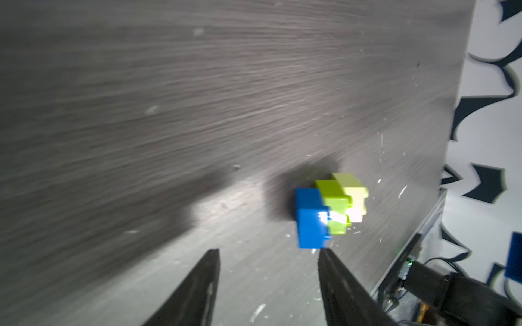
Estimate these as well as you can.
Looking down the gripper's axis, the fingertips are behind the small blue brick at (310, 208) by 35 millimeters.
